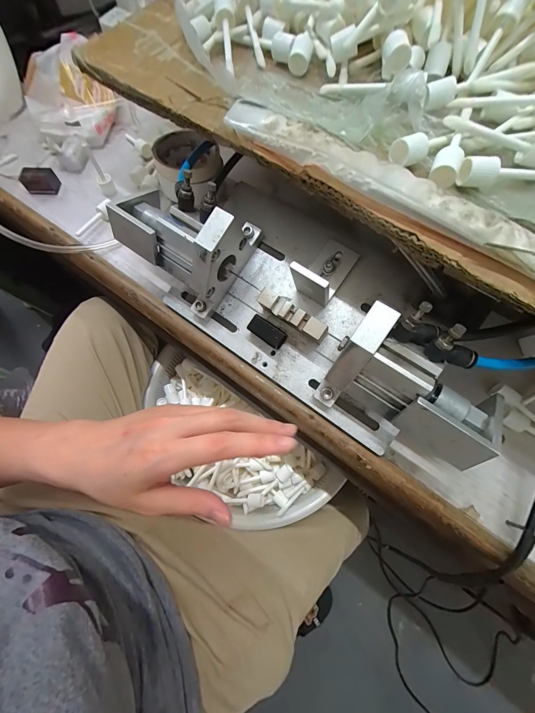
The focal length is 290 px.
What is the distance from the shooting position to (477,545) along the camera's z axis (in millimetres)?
247

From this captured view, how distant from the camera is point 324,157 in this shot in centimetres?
20.1

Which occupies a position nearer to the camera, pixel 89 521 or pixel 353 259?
pixel 353 259

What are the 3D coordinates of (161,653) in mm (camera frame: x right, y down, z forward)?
(-99, 279, 269)

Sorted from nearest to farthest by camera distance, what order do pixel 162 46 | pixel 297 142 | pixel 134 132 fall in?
pixel 297 142 < pixel 162 46 < pixel 134 132

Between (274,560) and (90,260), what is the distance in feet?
1.486

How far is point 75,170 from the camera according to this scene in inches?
16.35

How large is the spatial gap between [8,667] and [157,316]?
0.285 meters

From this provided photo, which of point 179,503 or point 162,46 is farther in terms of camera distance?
point 162,46

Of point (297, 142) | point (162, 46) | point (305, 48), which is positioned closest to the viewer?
point (297, 142)

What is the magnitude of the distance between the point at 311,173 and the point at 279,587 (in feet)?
1.482

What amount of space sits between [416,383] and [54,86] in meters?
0.606

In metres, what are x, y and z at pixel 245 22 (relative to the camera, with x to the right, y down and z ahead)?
(-0.021, -0.311, 0.266)

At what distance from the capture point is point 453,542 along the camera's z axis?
0.286 metres

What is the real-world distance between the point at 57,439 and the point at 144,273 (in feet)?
0.711

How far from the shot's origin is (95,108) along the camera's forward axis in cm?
40.7

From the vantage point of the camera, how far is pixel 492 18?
21.6 cm

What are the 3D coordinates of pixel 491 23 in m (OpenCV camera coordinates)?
(0.172, -0.255, 0.218)

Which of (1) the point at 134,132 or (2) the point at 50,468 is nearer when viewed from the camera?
(2) the point at 50,468

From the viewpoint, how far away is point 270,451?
18.1cm

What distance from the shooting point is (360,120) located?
22.5 centimetres

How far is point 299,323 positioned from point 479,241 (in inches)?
5.39

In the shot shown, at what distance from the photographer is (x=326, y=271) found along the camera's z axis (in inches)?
10.99
